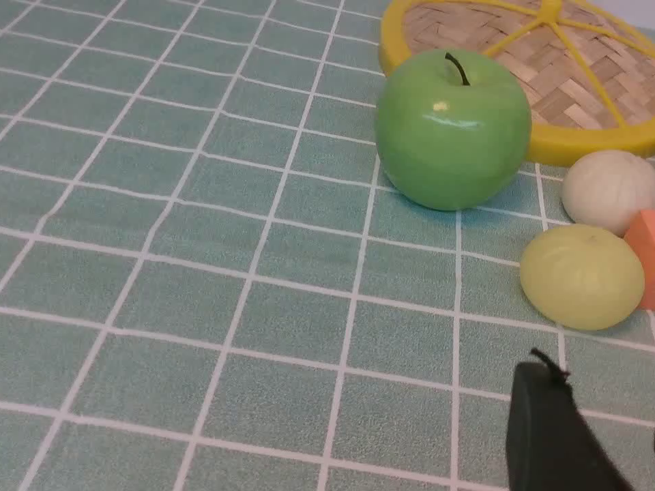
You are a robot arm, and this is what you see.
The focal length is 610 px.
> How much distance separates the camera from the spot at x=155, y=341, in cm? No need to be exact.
Its depth is about 25 cm.
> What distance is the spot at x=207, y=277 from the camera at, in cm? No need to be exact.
Around 28 cm.
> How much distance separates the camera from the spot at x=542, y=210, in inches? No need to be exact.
13 in from the camera.
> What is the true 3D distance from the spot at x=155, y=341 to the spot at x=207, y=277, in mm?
39 mm
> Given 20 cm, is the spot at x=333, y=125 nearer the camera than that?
nope
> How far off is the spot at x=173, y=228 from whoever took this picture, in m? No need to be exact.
Depth: 0.30 m.
